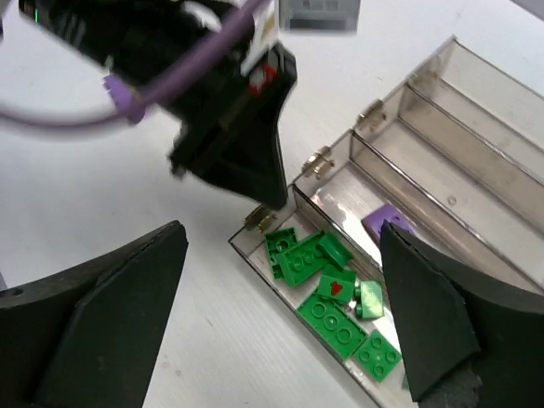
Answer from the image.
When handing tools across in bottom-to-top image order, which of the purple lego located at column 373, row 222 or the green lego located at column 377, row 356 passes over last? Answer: the purple lego
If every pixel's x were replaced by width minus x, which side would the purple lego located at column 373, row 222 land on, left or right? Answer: left
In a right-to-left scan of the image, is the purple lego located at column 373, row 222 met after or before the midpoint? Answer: before
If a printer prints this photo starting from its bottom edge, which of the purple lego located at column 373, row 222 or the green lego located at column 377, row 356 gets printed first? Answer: the green lego
